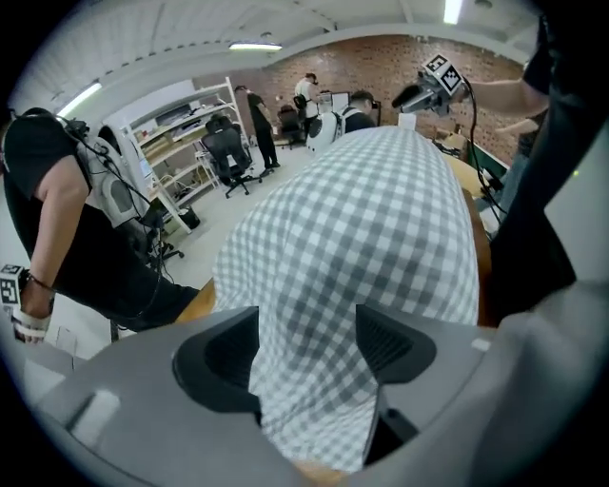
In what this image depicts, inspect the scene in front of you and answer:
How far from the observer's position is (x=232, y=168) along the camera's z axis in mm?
1861

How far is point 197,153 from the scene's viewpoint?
2094 mm

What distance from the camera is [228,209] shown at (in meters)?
1.968

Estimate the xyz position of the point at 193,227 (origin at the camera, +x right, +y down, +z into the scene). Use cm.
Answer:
(-167.6, -16.4, 181.4)

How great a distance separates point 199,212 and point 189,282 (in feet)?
4.559

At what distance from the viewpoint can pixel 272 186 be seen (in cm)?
222.4

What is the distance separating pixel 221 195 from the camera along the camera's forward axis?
7.659ft

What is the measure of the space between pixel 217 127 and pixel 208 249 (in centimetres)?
157.5

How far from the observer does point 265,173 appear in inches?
99.16

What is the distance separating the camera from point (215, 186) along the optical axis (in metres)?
2.621

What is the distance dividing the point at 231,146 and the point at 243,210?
0.935m

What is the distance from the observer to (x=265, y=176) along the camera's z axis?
2542mm

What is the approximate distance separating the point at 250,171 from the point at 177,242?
6.341 feet

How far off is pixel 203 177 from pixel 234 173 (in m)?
1.274

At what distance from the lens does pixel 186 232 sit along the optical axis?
1.784 meters

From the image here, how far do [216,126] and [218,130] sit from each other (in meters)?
0.057

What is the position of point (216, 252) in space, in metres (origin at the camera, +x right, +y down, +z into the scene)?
(-1.005, 0.153, 1.450)

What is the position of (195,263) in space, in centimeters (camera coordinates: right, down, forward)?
(-125.0, 28.3, 137.4)
